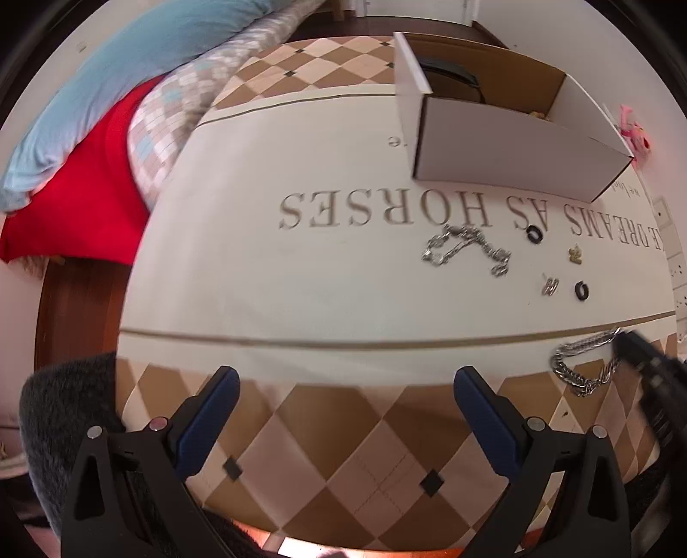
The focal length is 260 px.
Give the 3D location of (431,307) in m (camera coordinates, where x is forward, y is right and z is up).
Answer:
(0.143, 0.048, -0.009)

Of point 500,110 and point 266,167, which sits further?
point 266,167

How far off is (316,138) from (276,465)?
23.6cm

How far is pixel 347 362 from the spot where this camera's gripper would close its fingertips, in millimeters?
10

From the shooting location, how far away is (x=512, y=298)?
13.9 centimetres

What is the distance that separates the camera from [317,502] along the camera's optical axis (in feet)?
0.385

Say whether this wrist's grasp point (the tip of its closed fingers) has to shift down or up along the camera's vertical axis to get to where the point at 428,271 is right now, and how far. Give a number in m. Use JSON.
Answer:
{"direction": "up", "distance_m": 0.046}

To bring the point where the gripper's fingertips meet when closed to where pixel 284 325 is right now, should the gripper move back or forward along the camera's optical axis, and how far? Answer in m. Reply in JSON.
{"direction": "forward", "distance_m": 0.019}

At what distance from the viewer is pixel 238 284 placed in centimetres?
15.9

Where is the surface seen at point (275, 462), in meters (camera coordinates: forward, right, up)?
(0.127, -0.041, -0.100)

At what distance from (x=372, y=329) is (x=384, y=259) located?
0.041 metres

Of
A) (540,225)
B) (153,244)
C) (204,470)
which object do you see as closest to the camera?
(204,470)

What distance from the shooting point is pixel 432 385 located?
5.18 inches

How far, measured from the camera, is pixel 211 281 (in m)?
0.163

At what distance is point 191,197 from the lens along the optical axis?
0.616 ft

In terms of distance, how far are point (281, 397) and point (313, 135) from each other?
0.197 metres

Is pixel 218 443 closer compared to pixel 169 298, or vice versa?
pixel 218 443

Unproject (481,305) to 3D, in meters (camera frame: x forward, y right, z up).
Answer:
(0.140, 0.080, -0.008)

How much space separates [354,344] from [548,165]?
17.9 cm

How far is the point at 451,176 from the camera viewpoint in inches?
6.27

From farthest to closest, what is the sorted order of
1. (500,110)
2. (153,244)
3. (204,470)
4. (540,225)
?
(153,244), (540,225), (204,470), (500,110)

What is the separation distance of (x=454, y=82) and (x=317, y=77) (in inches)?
5.90

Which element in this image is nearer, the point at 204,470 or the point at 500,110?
the point at 500,110

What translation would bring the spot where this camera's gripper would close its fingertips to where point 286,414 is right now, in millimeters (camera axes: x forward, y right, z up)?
(4, -33, -35)

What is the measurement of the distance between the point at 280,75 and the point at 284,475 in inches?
15.26

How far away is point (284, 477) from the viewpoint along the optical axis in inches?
4.87

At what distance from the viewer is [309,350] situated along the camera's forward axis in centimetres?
14.4
